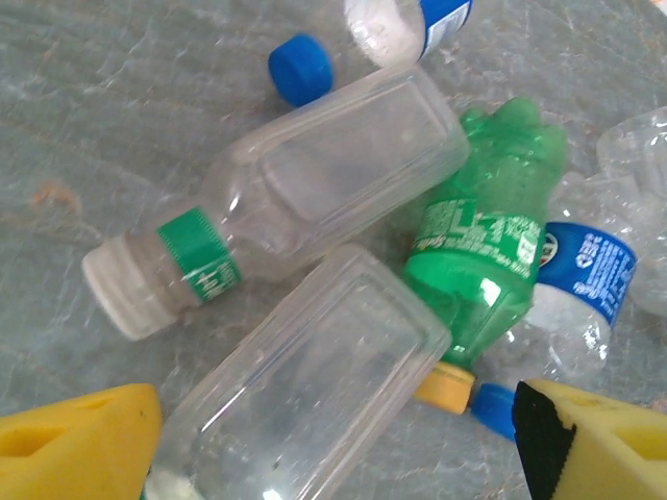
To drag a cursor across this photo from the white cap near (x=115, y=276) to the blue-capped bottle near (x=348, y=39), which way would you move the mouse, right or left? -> right
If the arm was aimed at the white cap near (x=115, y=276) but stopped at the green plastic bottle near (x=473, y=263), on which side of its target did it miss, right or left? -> right
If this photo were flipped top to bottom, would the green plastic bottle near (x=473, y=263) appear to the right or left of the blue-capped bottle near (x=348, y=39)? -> right
